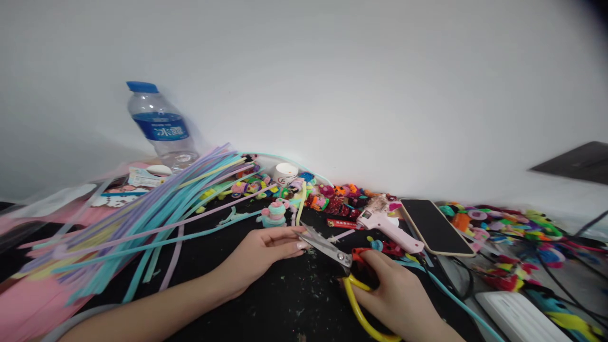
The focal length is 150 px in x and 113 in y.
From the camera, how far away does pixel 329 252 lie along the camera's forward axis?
0.697 ft

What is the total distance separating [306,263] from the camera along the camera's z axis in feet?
0.787

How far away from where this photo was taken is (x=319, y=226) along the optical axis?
0.305m

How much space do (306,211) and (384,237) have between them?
0.560 ft

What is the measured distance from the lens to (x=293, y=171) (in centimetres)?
33.3

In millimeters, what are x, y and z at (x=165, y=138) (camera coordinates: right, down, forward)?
(-246, -78, 266)

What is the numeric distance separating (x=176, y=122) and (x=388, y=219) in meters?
0.456

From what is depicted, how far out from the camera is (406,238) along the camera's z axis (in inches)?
10.28

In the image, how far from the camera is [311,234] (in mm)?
223

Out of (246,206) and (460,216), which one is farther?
(460,216)

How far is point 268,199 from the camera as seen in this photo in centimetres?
33.1

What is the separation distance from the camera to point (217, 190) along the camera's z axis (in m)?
0.296

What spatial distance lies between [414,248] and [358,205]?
0.423 feet

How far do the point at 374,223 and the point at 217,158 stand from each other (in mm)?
361

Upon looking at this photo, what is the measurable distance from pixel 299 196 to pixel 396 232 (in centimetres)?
19.7

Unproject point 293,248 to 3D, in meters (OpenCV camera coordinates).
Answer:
(-0.015, 0.144, 0.210)

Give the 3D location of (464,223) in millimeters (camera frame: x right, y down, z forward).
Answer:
(369, 161, 345)

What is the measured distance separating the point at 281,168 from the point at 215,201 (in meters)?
0.160

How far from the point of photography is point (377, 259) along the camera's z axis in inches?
8.44
